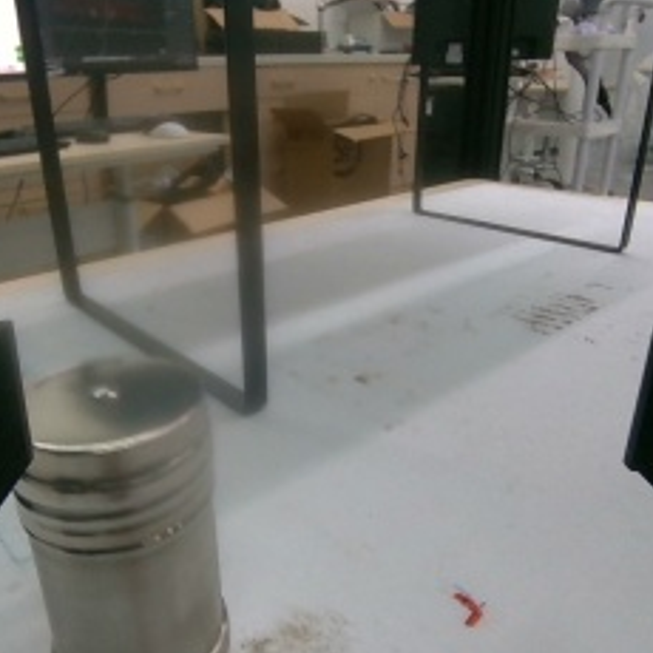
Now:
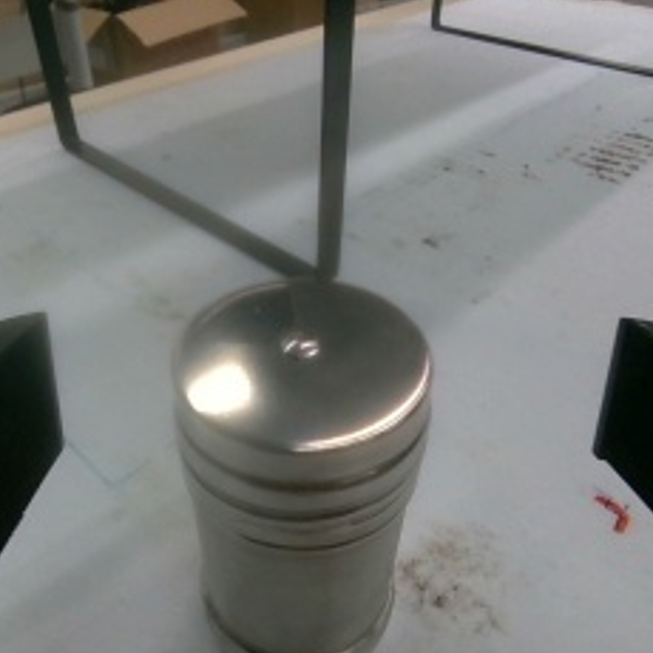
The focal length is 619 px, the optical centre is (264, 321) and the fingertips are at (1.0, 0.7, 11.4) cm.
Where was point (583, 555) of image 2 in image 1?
[429, 643]
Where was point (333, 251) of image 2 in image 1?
[260, 377]
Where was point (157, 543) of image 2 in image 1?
[35, 615]
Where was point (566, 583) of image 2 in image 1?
out of view
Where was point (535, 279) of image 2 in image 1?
[448, 411]
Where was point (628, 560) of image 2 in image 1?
[471, 650]
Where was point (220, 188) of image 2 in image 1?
[187, 333]
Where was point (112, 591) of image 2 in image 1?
out of view
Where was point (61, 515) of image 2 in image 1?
out of view
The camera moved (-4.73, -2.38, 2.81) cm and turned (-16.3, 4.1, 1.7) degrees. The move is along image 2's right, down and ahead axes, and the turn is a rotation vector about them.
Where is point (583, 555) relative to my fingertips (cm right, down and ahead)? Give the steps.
In image 1: (429, 643)
Lens distortion: small
Corrected for the turn = (429, 643) rotated by (16.3, -4.1, -1.7) degrees = (375, 437)
Parallax in x = 375 - 583 = -208 px
Pixels from centre = 375 - 264 = 111 px
Depth = (focal length * move right - pixels from centre * move ahead) / parallax = (619 * (-4.73) - 111 * 2.81) / (-208) = (-2927.87 - 311.91) / (-208) = -3239.78 / (-208) = 15.6 cm
Right of the camera = (x - centre x) * depth / focal length = (583 - 264) * 15.6 / 619 = 8.0 cm
Down from the camera = (y - centre y) * depth / focal length = (555 - 321) * 15.6 / 619 = 5.9 cm
From the fingertips = (right, down, depth) - fingertips = (8.0, 5.9, 15.6) - (1.0, 0.7, 11.4) = (7.0, 5.2, 4.2) cm
If I closed now, would that point be between the fingertips? no
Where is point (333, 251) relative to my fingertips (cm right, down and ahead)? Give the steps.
In image 1: (260, 377)
Lens distortion: small
Corrected for the turn = (260, 377) rotated by (16.3, -4.1, -1.7) degrees = (214, 200)
Parallax in x = 214 - 333 = -119 px
Pixels from centre = 214 - 264 = -50 px
Depth = (focal length * move right - pixels from centre * move ahead) / parallax = (619 * (-4.73) - (-50) * 2.81) / (-119) = (-2927.87 - (-140.5)) / (-119) = -2787.37 / (-119) = 23.4 cm
Right of the camera = (x - centre x) * depth / focal length = (333 - 264) * 23.4 / 619 = 2.6 cm
Down from the camera = (y - centre y) * depth / focal length = (251 - 321) * 23.4 / 619 = -2.6 cm
From the fingertips = (right, down, depth) - fingertips = (2.6, -2.6, 23.4) - (1.0, 0.7, 11.4) = (1.6, -3.3, 12.0) cm
If I closed now, would that point be between the fingertips? no
